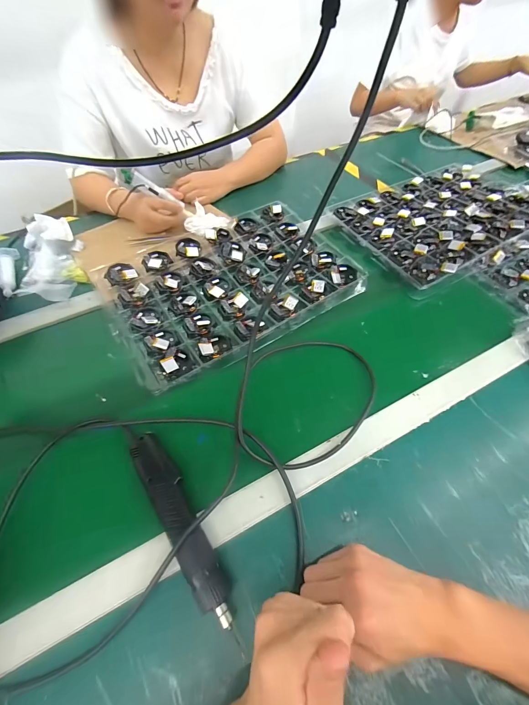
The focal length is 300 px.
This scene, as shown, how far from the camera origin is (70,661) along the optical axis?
0.928 ft

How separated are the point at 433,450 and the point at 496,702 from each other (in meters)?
0.218

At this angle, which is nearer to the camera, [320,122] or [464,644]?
[464,644]

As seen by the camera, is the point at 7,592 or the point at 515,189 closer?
the point at 7,592

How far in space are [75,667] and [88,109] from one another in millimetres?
941

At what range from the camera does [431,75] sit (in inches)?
43.66

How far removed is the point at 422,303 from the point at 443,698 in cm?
49.5

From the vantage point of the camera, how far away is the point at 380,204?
69.8cm

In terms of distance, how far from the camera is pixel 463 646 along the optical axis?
0.829ft

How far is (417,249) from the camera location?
581 millimetres

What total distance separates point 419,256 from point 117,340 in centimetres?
56.8

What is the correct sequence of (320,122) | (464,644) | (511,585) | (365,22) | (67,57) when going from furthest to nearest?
(320,122), (365,22), (67,57), (511,585), (464,644)

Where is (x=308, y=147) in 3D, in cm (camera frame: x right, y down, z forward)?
(20.2, -94.5, 137.8)

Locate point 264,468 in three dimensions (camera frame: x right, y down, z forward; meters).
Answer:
(0.000, 0.153, 0.394)

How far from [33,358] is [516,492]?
2.584ft

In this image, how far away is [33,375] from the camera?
1.888 feet

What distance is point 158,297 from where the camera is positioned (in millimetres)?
542

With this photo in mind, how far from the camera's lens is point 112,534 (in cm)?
42.9

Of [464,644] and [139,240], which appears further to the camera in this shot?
[139,240]

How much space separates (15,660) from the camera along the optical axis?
11.07 inches

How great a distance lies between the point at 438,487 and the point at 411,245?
450 mm

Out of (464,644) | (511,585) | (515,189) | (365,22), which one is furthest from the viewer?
(365,22)

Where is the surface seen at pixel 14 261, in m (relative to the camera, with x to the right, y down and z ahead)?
(-0.514, -0.188, 0.616)
